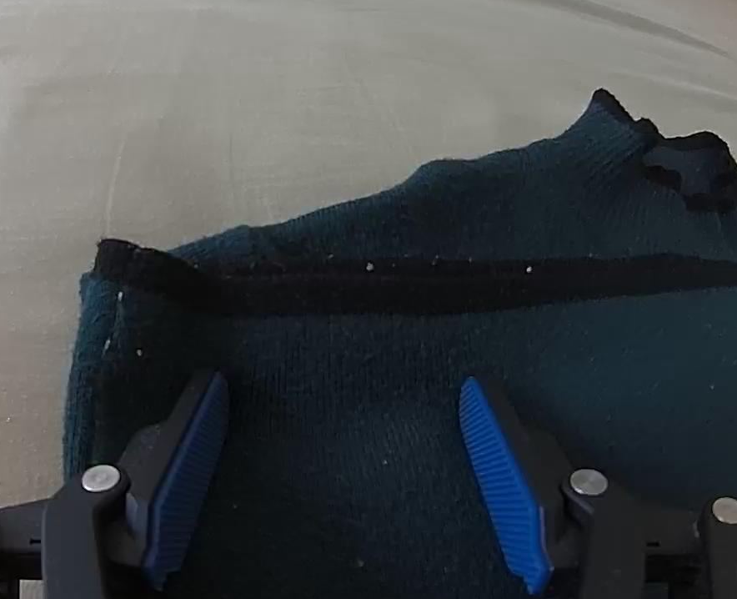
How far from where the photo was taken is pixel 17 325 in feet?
0.386

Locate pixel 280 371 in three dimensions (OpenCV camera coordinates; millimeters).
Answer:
(-21, 18, 123)

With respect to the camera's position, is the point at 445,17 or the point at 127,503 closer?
the point at 127,503

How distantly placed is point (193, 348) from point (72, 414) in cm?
3.4

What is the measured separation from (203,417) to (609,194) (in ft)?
0.551

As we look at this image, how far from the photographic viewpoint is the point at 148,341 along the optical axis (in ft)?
0.372

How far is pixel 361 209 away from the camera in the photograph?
153mm

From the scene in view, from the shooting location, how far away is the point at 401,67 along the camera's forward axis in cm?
23.6

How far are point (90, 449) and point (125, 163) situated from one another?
0.107 m

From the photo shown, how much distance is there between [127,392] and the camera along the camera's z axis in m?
0.106

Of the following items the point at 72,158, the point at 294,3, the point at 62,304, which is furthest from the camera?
the point at 294,3

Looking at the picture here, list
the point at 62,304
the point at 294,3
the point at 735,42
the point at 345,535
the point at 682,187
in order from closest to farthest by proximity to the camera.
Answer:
the point at 345,535 → the point at 62,304 → the point at 682,187 → the point at 294,3 → the point at 735,42

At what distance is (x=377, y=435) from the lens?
0.118 metres

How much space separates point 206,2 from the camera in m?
0.247

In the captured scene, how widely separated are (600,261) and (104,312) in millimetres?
155

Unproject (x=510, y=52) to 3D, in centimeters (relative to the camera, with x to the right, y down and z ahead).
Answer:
(8.9, -14.9, 27.8)

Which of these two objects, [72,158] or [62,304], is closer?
[62,304]

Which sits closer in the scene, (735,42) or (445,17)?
(445,17)

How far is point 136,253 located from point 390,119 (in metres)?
0.128

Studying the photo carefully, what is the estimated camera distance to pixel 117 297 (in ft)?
0.375

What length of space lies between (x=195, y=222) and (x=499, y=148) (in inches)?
5.16

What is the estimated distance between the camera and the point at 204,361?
0.119 metres

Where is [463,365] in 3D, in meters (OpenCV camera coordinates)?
(0.025, 0.018, 0.134)
